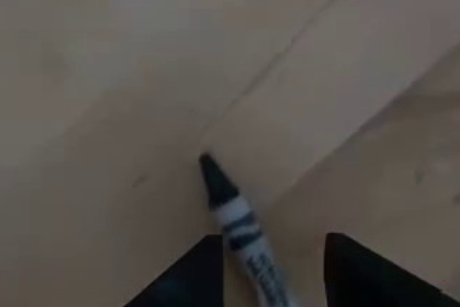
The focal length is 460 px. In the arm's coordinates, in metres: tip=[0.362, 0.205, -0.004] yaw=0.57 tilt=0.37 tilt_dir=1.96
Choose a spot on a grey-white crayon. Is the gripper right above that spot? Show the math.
Grey-white crayon: at (259, 273)
Spot straight below the gripper: (270, 252)
Gap right in the picture ≈ -0.003 m
Gap up in the picture ≈ -0.004 m
Picture right, in the arm's axes = (cos(yaw), sin(yaw)) = (cos(0.57), sin(0.57)) = (0.842, 0.540)
Picture up, in the arm's axes = (-sin(yaw), cos(yaw)) = (-0.540, 0.842)
Move = gap right × picture right + gap up × picture up = -0.003 × (0.842, 0.540) + (-0.004) × (-0.540, 0.842) = (0.000, -0.005) m
Goal = tip + move = (0.362, 0.205) + (0.000, -0.005) = (0.362, 0.200) m
Length of the move = √(0.000² + (-0.005)²) = 0.005 m
Lined up (within 0.02 m)? 0.005 < 0.02, so yes
